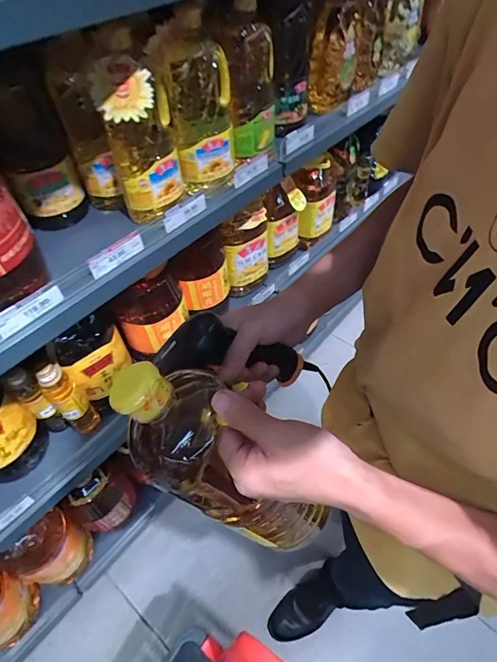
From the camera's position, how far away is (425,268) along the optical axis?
1.011 ft

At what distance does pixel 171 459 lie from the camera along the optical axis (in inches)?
12.40

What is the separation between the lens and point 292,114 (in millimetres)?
873

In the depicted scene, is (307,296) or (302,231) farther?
(302,231)

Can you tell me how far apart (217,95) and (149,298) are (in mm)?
433

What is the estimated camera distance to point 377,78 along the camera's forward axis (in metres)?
1.024

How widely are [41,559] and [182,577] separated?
415mm

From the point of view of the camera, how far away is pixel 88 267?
611 millimetres

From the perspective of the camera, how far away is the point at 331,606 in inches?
40.85

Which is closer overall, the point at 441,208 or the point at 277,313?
the point at 441,208

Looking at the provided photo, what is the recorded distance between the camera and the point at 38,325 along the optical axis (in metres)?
0.576

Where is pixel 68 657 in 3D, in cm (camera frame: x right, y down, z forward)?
(-46.5, 84.3, 100.4)

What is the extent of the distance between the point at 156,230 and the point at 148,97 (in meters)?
0.203

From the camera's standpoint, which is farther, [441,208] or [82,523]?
[82,523]

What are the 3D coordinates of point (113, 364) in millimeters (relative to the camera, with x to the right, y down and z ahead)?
(-279, 70, 807)

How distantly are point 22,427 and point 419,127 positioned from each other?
2.642 feet

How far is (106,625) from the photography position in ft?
3.451

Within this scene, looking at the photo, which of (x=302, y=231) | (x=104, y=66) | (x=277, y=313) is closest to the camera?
(x=277, y=313)

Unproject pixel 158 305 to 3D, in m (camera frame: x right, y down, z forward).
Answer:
(-0.214, -0.061, 0.925)

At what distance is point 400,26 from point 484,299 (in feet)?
3.676

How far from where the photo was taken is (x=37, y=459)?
0.820 metres

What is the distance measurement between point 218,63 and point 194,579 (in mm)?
1251

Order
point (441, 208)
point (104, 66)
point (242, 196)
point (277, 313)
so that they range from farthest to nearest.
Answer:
point (242, 196), point (104, 66), point (277, 313), point (441, 208)
